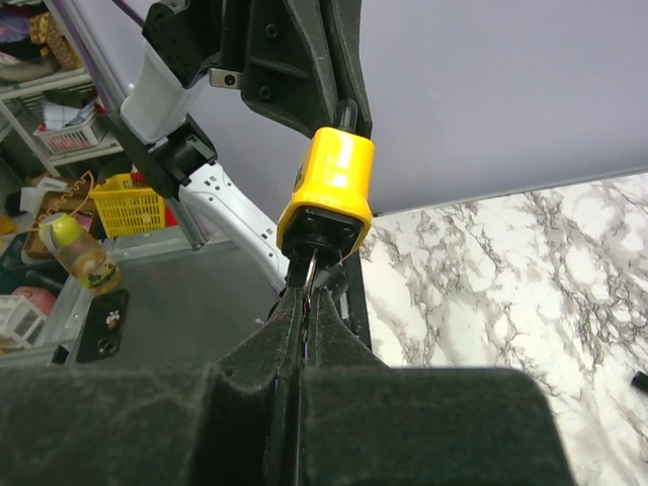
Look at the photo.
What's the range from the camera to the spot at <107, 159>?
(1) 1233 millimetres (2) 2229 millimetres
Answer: 2
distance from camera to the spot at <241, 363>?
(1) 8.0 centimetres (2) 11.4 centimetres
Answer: 1
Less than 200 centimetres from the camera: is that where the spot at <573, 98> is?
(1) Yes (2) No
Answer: 1
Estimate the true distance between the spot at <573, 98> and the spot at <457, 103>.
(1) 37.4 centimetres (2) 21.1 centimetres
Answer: 2
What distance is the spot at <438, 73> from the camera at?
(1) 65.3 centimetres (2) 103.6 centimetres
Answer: 1
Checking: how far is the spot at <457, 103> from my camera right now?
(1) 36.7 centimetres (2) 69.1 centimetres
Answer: 2
